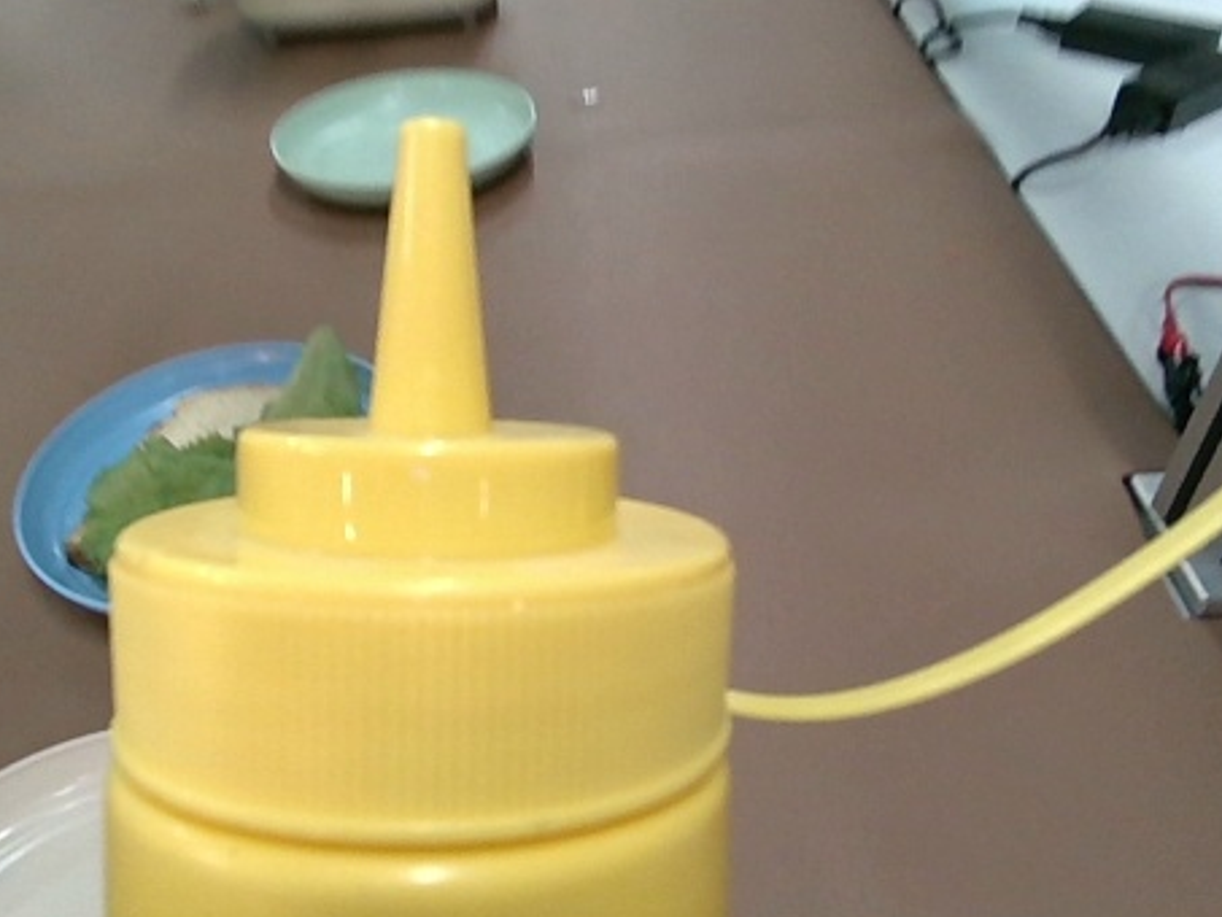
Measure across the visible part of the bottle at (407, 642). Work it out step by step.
Real size: about 5.4 cm
Edges: (112, 637), (727, 648)
Apparent size = sqrt((727 - 112)^2 + (648 - 637)^2) = 615 px
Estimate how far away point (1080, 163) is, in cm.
72.2
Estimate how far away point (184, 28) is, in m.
1.05
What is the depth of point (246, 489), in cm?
8.9
